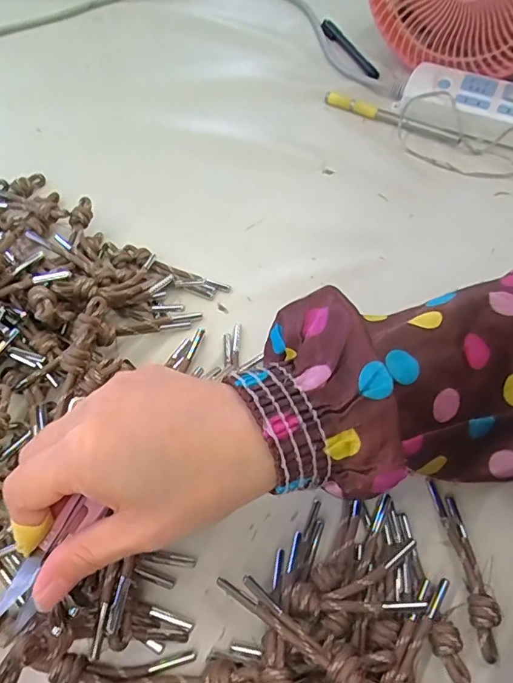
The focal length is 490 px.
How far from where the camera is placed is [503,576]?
0.912ft

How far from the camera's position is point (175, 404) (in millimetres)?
200

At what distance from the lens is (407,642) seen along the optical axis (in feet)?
0.812

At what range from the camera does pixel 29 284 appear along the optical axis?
32.7 cm

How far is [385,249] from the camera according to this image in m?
0.417

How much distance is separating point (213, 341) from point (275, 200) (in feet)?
0.520

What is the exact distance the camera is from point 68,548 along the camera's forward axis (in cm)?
19.8

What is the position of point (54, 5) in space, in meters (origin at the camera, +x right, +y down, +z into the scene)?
(-0.269, -0.448, 0.646)

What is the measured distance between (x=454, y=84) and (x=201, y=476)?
0.515m

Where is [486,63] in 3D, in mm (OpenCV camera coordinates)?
(249, -302, 527)

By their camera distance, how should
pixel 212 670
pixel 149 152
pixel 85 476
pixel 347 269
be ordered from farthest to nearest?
1. pixel 149 152
2. pixel 347 269
3. pixel 212 670
4. pixel 85 476

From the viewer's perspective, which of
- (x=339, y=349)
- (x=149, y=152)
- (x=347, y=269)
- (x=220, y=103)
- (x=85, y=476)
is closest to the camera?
(x=85, y=476)

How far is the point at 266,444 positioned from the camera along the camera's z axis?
0.627ft

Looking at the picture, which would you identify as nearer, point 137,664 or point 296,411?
point 296,411

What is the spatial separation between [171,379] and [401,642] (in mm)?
179

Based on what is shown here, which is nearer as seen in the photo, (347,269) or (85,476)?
(85,476)

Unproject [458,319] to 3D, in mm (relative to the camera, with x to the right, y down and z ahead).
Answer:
(99, -11, 238)

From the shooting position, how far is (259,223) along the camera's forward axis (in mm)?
428

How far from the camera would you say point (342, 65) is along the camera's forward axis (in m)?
0.585

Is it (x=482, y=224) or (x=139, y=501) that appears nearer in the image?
(x=139, y=501)

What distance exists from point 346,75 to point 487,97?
161 mm

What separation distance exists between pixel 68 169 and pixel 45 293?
22.3 cm

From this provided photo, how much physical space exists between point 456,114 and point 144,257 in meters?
0.350
